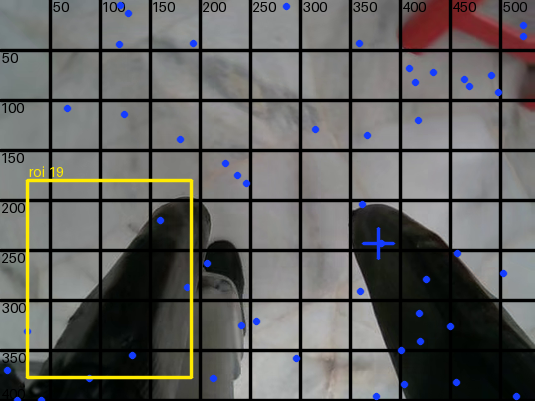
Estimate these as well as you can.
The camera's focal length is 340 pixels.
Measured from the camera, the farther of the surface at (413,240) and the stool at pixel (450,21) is the stool at pixel (450,21).
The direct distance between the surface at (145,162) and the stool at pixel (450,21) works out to sixty-three centimetres.
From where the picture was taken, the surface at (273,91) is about seventy centimetres away.
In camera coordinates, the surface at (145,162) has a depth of sixty-nine centimetres.
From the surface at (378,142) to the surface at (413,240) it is sixty-seven centimetres.
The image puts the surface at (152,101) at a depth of seventy centimetres.
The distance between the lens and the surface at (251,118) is seventy centimetres.
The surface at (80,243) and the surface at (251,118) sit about forty-three centimetres from each other.
